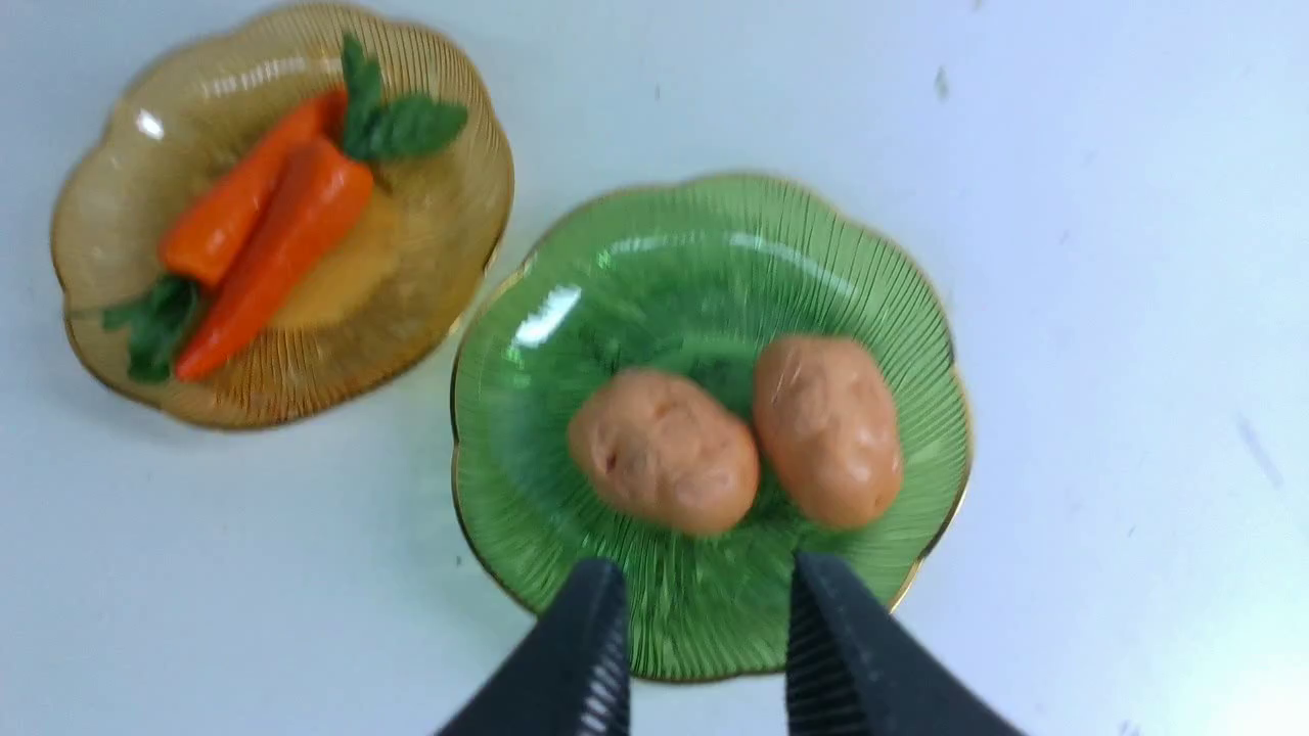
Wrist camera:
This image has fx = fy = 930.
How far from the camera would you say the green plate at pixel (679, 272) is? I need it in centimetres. The estimated depth of the green plate at pixel (679, 272) from the camera is 46.5 cm.
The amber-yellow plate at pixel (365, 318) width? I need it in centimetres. The estimated width of the amber-yellow plate at pixel (365, 318) is 23.5 cm.
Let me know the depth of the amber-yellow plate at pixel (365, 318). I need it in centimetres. The camera depth at the amber-yellow plate at pixel (365, 318) is 48.5 cm.
